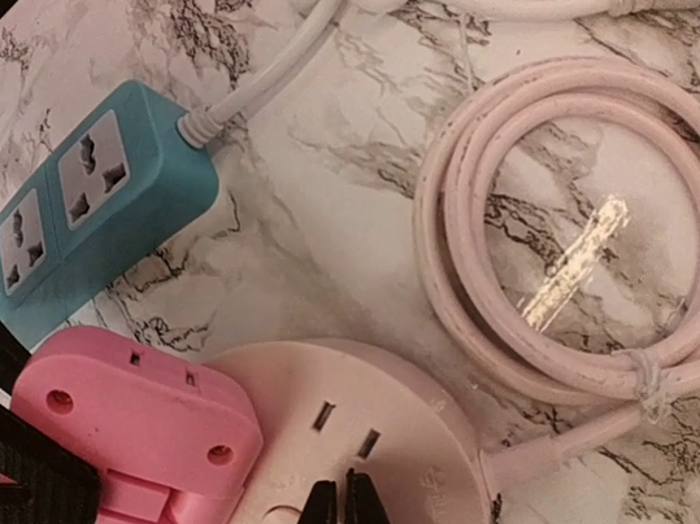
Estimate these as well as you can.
Input: What depth does the camera see the point at (368, 60) at?
Output: About 14.3 cm.
Input: Tell me if the point at (659, 51) is beyond 23 cm from the camera. Reply YES or NO.
Output: NO.
Input: depth of the point at (394, 441)
Output: About 9.5 cm.
Input: How far from the camera would you say the point at (605, 245) is?
Output: About 11.3 cm.
Input: How much distance lies between the point at (339, 446) and the point at (605, 245), point to point?
Output: About 9.0 cm.
Input: How far away does the point at (337, 371) sit from the point where this was shot?
Output: About 10.1 cm.
Input: how far between the point at (659, 51) and the point at (237, 480)
Output: About 17.8 cm.
